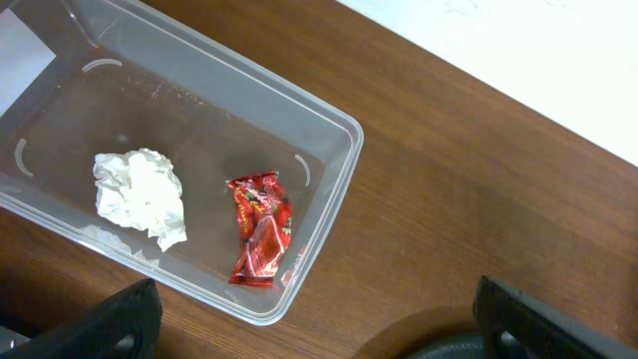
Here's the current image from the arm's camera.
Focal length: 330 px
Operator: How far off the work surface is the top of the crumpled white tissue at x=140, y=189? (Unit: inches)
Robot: It reaches 2.3 inches.
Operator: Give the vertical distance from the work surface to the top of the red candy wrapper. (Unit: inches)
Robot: Its top is 1.6 inches up.
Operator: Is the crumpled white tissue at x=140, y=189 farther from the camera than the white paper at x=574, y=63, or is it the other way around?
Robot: The white paper is more distant.
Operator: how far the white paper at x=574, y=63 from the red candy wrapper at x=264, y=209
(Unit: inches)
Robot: I get 15.8 inches.
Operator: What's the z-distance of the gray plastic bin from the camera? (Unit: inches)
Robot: 13.6 inches, roughly.
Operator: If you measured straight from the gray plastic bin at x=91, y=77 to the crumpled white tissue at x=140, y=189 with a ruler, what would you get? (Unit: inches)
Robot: Close to 6.3 inches.
